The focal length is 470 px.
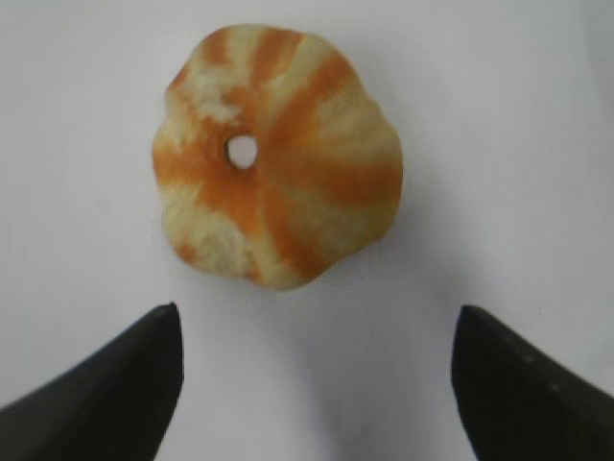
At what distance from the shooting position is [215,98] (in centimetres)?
17.2

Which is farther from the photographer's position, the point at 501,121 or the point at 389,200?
the point at 501,121

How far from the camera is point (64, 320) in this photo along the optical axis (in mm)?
208

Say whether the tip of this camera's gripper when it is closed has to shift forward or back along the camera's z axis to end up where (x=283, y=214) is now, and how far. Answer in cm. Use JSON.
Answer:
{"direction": "forward", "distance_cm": 4.5}

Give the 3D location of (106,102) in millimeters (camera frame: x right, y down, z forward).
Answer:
(-83, -46, 196)

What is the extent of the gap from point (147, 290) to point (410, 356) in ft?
0.412

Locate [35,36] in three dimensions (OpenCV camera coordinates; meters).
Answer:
(-0.108, -0.071, 0.189)

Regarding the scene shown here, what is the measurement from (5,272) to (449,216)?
196 mm

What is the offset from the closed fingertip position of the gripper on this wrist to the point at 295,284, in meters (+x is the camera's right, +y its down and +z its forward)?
(-0.007, -0.005, 0.058)

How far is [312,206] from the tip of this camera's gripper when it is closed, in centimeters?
5.4

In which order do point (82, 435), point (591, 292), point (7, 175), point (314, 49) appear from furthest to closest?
point (591, 292), point (7, 175), point (314, 49), point (82, 435)

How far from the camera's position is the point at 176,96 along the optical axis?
0.581 ft

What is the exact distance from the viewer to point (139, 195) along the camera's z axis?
0.667 feet

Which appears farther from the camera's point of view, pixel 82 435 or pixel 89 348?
pixel 89 348

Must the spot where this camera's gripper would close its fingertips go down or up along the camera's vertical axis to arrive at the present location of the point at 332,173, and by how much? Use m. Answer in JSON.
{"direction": "up", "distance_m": 0.046}

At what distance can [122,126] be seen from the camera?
19.8 cm

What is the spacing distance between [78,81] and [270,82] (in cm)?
8.6

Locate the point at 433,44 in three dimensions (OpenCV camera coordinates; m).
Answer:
(0.055, -0.074, 0.206)

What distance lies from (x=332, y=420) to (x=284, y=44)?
0.170 meters

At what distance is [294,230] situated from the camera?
16.6 centimetres

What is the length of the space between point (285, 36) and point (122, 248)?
0.370ft

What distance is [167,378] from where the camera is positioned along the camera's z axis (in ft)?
0.358

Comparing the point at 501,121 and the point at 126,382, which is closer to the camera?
the point at 126,382

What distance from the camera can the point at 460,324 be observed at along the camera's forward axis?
0.114m

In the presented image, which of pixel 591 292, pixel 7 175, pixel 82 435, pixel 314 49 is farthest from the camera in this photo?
pixel 591 292

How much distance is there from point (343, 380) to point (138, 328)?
0.144 m

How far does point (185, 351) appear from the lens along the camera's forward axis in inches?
8.50
